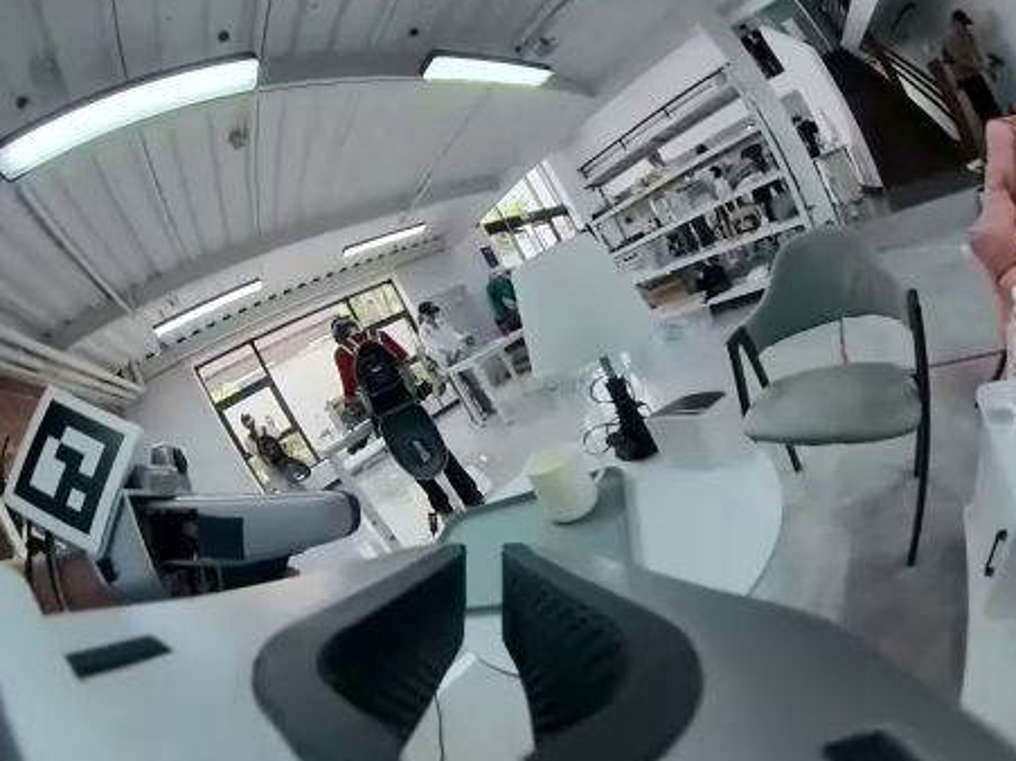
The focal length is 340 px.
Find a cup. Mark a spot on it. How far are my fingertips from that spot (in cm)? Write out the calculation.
Where the fingertips would meet: pixel (458, 537), depth: about 10.7 cm
Cup: pixel (564, 489), depth: about 44.0 cm
Ahead = object depth - fingertip depth = 44.0 - 10.7 = 33.3 cm
Right of the fingertips: about 12.1 cm
Down from the fingertips: about 9.8 cm
Total distance = sqrt(ahead^2 + right^2 + down^2) = sqrt(33.3^2 + 12.1^2 + 9.8^2) = 36.8 cm
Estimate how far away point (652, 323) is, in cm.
45.3
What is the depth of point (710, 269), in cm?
292.0
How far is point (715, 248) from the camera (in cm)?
274.5
